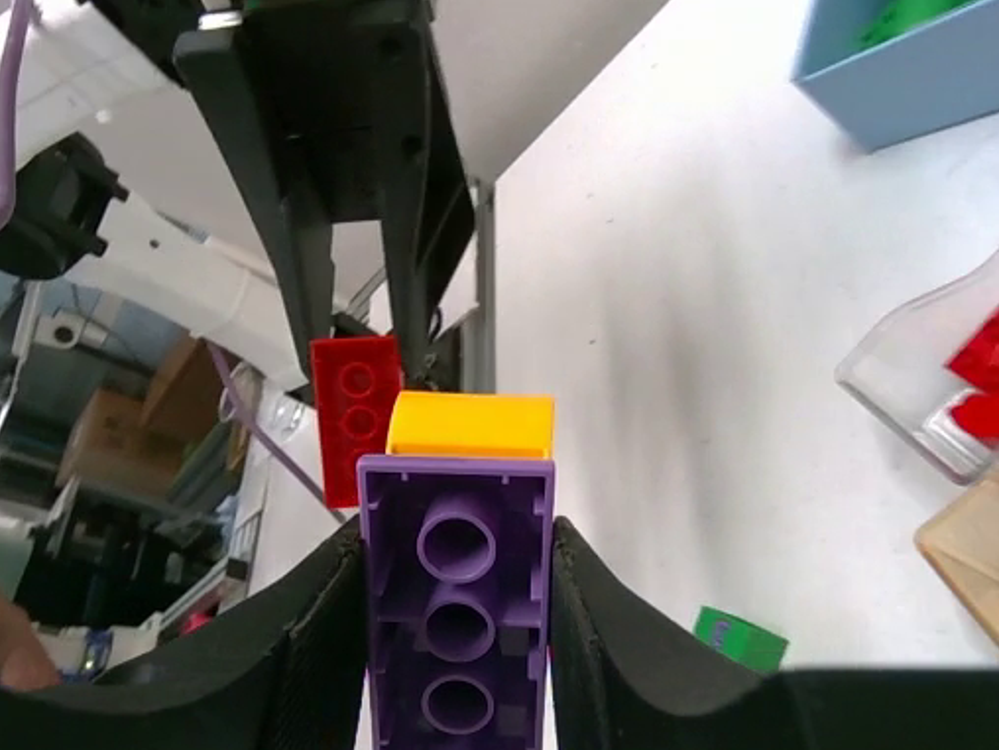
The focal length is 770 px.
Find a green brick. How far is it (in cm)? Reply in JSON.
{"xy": [742, 640], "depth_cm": 36.4}
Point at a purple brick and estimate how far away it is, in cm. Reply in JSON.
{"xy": [459, 530], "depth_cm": 13.7}
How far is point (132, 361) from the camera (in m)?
4.47
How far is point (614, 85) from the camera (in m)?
0.71
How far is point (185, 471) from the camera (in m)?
4.14
